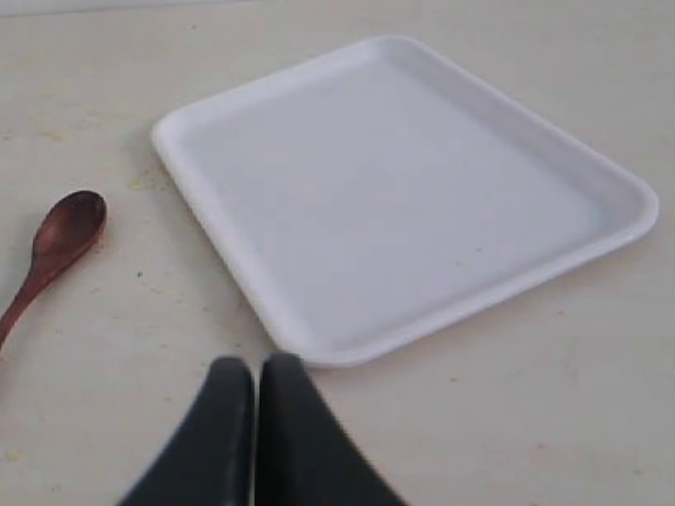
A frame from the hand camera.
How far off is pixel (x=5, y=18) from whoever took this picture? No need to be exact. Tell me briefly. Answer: The camera sees pixel (x=5, y=18) at a depth of 74 cm.
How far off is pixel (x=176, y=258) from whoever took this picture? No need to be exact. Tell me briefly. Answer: The camera sees pixel (x=176, y=258) at a depth of 43 cm.
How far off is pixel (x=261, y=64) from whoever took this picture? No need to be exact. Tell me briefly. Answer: The camera sees pixel (x=261, y=64) at a depth of 59 cm.
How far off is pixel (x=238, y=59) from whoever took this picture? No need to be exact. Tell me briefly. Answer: The camera sees pixel (x=238, y=59) at a depth of 60 cm.
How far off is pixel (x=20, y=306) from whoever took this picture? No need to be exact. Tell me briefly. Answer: The camera sees pixel (x=20, y=306) at a depth of 40 cm.
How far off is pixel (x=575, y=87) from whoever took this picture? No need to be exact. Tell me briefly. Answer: The camera sees pixel (x=575, y=87) at a depth of 51 cm.
